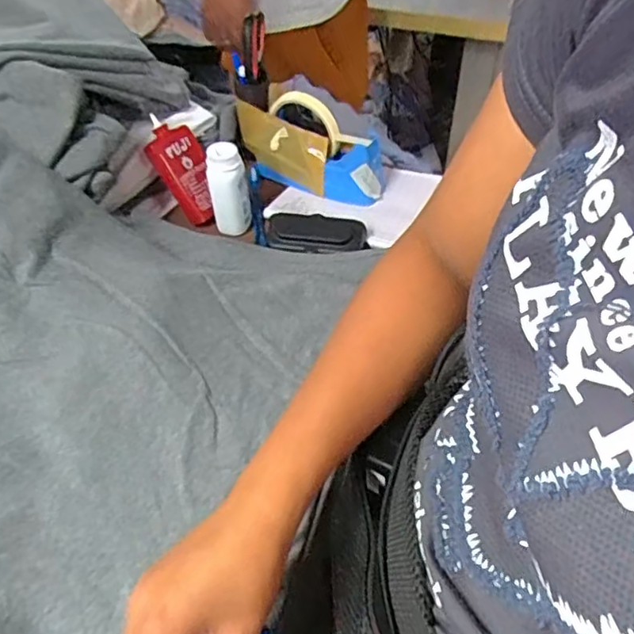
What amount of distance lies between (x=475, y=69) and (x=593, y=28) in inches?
56.45

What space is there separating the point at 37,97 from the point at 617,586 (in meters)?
0.618

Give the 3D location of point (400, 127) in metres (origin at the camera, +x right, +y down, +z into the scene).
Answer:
(0.283, -0.614, 1.968)

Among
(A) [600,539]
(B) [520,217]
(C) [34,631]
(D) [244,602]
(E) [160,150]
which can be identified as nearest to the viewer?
(A) [600,539]

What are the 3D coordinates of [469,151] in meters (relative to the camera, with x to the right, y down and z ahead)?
(0.087, -0.092, 0.335)

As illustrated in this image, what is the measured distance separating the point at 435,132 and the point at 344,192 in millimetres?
1453

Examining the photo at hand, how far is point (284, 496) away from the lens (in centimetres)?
32.4

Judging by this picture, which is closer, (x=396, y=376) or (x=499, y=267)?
(x=499, y=267)

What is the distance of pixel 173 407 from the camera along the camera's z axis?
488mm

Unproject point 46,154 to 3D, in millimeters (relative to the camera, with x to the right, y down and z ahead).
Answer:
(-246, -148, 580)

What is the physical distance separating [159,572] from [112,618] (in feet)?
0.298

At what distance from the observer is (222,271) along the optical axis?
22.92 inches

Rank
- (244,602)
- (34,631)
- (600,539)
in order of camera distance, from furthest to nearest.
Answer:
(34,631) > (244,602) > (600,539)

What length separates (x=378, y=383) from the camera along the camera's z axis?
0.360 meters

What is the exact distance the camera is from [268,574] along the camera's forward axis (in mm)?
314

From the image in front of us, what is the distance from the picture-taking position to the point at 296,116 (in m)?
0.704

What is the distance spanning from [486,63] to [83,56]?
1160mm

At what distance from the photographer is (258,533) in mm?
315

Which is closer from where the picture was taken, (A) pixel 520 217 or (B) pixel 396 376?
(A) pixel 520 217

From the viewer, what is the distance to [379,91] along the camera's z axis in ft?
6.224

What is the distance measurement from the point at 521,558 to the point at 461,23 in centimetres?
139.7

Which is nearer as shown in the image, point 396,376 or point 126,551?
point 396,376

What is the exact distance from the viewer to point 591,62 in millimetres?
214
